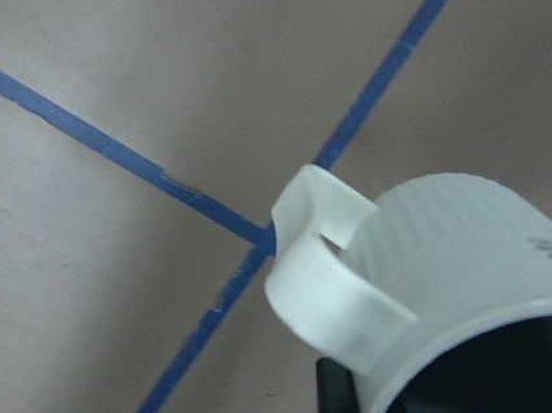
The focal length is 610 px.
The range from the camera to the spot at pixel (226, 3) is 284 mm.
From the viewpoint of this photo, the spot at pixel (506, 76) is 299 mm away.
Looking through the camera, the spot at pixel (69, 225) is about 310 mm away.
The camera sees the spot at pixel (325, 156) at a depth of 306 mm.
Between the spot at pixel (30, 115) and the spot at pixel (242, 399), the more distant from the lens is the spot at pixel (242, 399).
